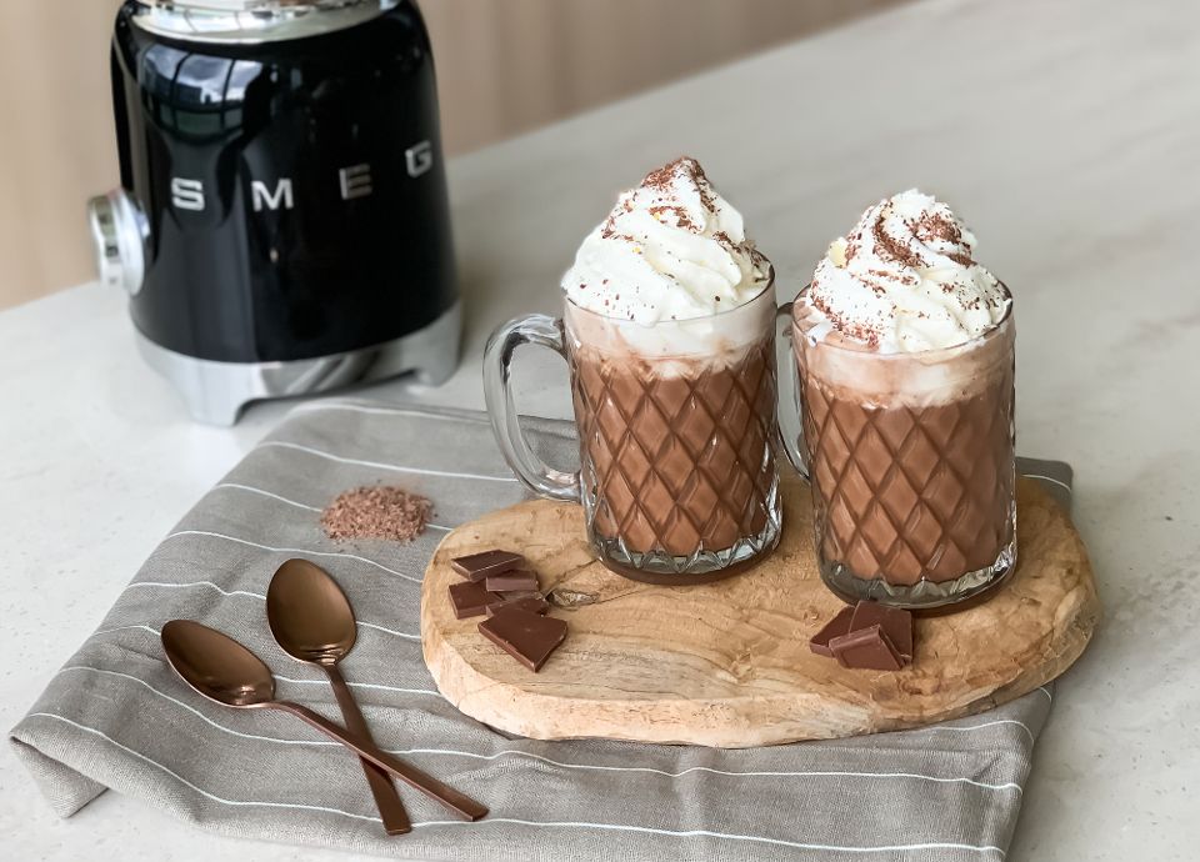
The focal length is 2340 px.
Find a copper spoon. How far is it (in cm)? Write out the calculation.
Pixel: (258, 692)
Edges: (163, 632), (483, 815)
Size in pixels = √((483 − 163)² + (815 − 632)²) = 369 px
Physical size ≈ 14.2 cm
Depth = focal length × physical size / size in pixels = 2340 × 14.2 / 369 = 90.0 cm
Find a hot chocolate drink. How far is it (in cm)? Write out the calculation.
Pixel: (660, 386)
Edges: (656, 173), (668, 581)
Size in pixels = √((668 − 656)² + (581 − 173)²) = 408 px
Physical size ≈ 15.5 cm
Depth = focal length × physical size / size in pixels = 2340 × 15.5 / 408 = 88.9 cm
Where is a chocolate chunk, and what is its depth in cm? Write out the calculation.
Pixel: (525, 635)
Edges: (479, 625), (561, 642)
Size in pixels = √((561 − 479)² + (642 − 625)²) = 84 px
Physical size ≈ 3.2 cm
Depth = focal length × physical size / size in pixels = 2340 × 3.2 / 84 = 89.1 cm
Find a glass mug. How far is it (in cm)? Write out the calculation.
Pixel: (909, 462)
Edges: (806, 287), (936, 605)
Size in pixels = √((936 − 806)² + (605 − 287)²) = 344 px
Physical size ≈ 12.7 cm
Depth = focal length × physical size / size in pixels = 2340 × 12.7 / 344 = 86.4 cm
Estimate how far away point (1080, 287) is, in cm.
123.2
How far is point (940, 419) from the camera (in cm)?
84.7
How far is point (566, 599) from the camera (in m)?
0.917
